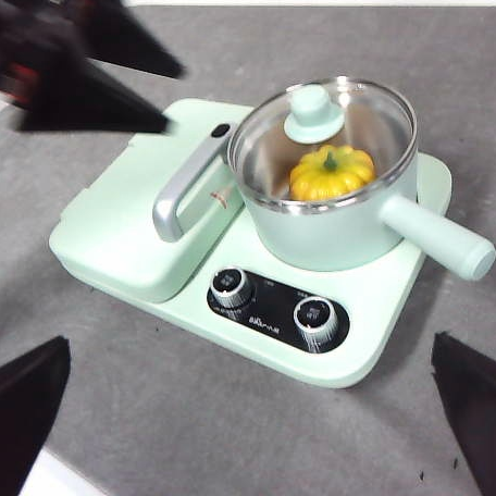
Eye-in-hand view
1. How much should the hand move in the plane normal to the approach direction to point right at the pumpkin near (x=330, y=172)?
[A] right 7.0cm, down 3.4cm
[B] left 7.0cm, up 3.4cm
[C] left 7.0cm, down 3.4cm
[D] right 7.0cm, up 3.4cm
[A]
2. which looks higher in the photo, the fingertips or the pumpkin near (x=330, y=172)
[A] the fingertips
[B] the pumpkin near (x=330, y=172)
[B]
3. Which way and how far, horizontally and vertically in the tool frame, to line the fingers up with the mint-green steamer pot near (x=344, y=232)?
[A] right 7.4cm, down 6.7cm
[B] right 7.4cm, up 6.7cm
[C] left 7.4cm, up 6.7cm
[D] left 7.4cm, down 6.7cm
[A]
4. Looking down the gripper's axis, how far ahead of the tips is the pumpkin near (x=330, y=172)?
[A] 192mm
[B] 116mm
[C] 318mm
[C]
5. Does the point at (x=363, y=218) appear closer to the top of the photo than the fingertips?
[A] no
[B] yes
[B]
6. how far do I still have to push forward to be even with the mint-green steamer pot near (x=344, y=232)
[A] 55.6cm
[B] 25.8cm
[B]
